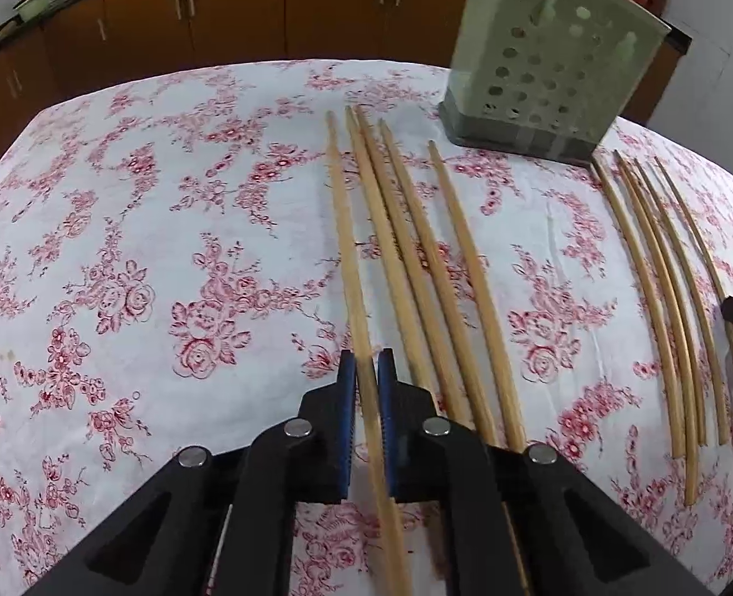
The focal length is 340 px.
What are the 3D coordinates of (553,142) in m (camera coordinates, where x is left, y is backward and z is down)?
(-0.136, -0.204, -0.110)

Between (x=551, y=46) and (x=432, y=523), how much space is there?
0.243 meters

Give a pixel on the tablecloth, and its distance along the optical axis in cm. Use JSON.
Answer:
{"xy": [146, 247], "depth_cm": 14.8}

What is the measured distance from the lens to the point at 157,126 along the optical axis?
198 millimetres

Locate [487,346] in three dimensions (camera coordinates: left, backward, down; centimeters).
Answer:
(-5.1, -13.9, 2.1)

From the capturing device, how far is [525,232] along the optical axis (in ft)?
0.573

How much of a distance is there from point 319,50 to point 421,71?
3.574ft

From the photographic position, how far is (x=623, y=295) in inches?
6.29

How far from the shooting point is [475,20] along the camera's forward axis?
145 mm

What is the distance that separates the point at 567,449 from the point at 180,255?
0.197 metres

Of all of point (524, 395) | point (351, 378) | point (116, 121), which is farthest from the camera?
point (116, 121)

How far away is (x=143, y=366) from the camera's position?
12.0 centimetres

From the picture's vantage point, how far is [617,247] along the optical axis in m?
0.179

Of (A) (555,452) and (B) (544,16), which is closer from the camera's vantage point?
(A) (555,452)

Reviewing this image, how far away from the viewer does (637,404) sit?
0.419ft

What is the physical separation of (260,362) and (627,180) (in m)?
0.304

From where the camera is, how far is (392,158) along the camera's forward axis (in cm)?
19.0

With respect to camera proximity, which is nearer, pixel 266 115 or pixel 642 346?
pixel 642 346
